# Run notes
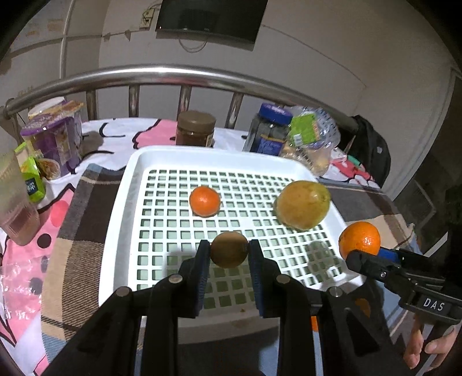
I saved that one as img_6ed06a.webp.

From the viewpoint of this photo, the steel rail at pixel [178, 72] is 347 mm away.
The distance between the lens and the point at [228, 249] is 108 mm.
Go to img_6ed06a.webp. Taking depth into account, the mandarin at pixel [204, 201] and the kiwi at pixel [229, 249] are 99 mm apart.
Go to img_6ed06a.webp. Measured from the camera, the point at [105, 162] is 252 mm away.
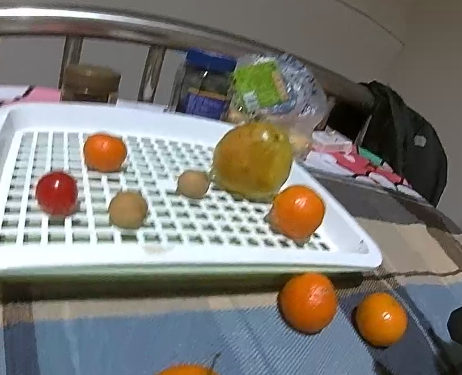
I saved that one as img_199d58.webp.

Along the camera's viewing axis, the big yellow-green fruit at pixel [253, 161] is 296 mm out.
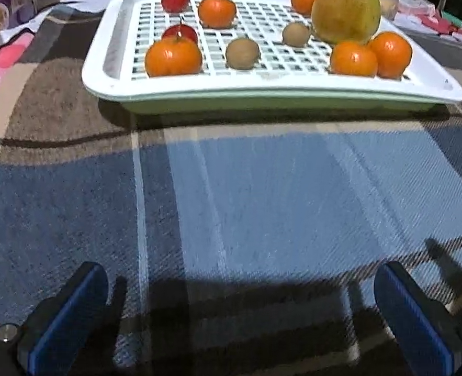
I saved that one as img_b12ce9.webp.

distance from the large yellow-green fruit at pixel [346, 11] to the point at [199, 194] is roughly 224 mm
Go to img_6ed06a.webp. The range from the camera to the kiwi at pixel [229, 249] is 108 mm.
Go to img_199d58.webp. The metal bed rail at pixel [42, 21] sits 461 mm from the camera.
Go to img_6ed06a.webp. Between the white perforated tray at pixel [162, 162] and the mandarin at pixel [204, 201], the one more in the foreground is the mandarin.
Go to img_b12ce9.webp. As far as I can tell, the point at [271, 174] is 187 mm from the camera.
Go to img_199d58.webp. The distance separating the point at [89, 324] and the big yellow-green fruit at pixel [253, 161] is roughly 188 mm.
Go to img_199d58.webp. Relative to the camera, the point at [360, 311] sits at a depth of 233 mm.
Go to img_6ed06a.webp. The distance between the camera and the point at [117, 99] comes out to 1115 mm.
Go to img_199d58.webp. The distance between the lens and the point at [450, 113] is 1742 mm.
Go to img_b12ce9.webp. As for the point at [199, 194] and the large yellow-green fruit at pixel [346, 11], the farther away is the large yellow-green fruit at pixel [346, 11].
